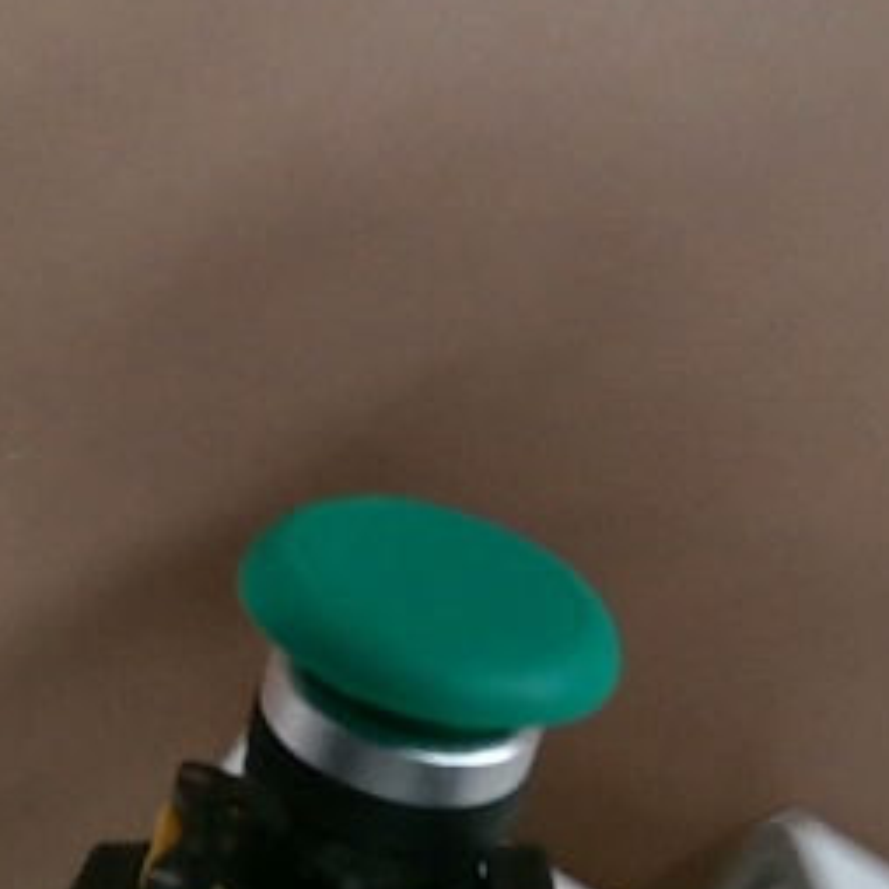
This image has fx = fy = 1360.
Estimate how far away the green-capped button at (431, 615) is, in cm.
14.1
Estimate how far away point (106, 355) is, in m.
0.343
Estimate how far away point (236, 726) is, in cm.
37.4
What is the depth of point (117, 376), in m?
0.345
